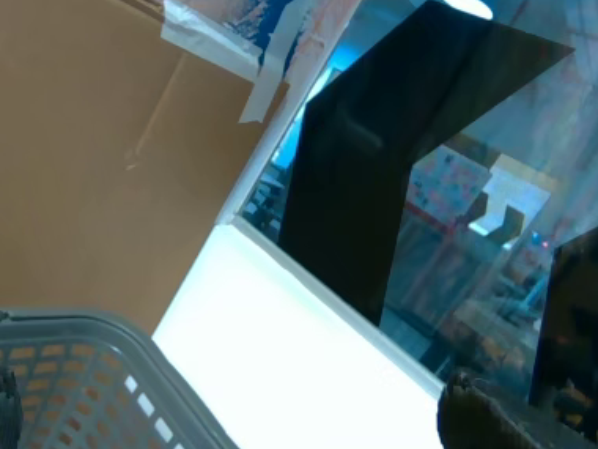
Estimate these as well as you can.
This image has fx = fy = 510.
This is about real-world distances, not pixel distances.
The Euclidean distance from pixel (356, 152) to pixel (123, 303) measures 429 millimetres.
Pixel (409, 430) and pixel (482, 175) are 336 millimetres apart.
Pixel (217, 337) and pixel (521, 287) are 445 millimetres apart.
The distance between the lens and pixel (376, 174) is 765 millimetres.
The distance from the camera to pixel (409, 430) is 666 millimetres.
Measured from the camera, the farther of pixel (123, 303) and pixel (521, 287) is pixel (123, 303).
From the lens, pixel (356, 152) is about 785 millimetres away.
